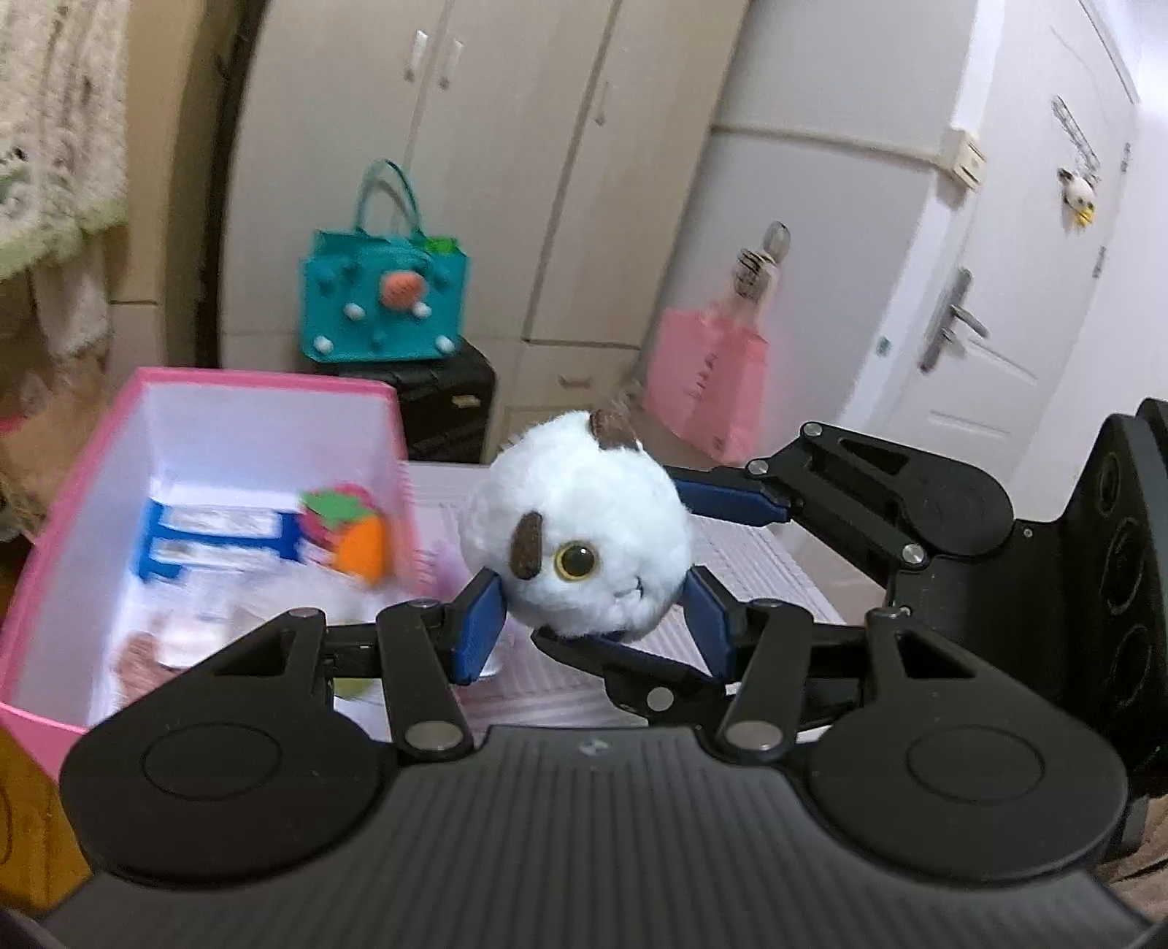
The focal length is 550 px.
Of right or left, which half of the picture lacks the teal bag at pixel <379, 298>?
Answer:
right
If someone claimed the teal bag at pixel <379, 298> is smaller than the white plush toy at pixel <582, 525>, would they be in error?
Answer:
yes
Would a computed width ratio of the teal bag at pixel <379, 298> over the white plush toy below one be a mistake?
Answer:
yes
